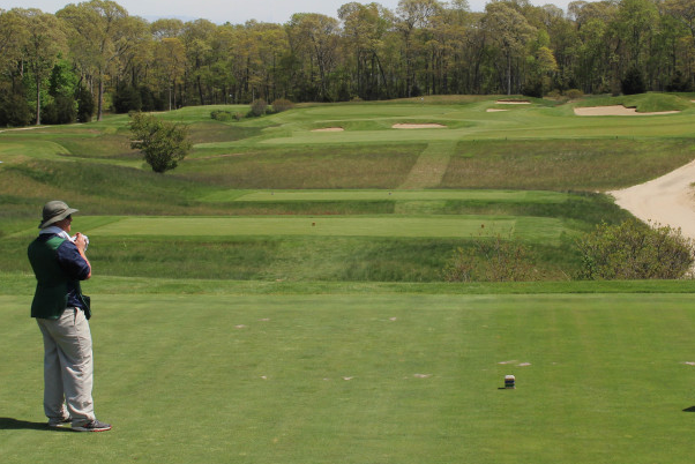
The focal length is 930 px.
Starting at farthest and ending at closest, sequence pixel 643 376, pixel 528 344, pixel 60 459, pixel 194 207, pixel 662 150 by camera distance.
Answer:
pixel 662 150, pixel 194 207, pixel 528 344, pixel 643 376, pixel 60 459

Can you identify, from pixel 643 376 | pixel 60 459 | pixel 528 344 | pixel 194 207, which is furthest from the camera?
pixel 194 207

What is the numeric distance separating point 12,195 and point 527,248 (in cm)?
3017

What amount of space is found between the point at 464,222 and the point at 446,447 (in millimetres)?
30673

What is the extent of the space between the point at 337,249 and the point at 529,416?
24218 mm

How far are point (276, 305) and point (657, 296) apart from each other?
251 inches

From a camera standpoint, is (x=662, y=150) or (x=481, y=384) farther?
(x=662, y=150)

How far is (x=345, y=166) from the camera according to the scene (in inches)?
2722

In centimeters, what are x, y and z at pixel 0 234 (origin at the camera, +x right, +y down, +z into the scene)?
(-1329, 7, 3728)

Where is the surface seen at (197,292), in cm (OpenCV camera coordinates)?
(-272, 110, 1747)

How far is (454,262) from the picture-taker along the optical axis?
2976 cm

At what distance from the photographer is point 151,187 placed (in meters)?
55.1

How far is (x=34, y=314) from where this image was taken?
9322 mm

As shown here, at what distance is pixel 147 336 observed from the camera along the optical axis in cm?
1325

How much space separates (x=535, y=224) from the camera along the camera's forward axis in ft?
127

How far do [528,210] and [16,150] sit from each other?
44.9 meters

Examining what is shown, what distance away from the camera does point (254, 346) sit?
12.5 meters

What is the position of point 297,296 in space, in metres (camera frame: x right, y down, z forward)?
(-0.88, 1.14, 16.88)

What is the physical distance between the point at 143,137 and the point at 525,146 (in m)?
28.5

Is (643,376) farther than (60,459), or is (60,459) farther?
(643,376)

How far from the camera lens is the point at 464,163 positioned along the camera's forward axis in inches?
2690

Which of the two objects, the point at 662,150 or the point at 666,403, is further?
the point at 662,150

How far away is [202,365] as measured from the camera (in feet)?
37.8
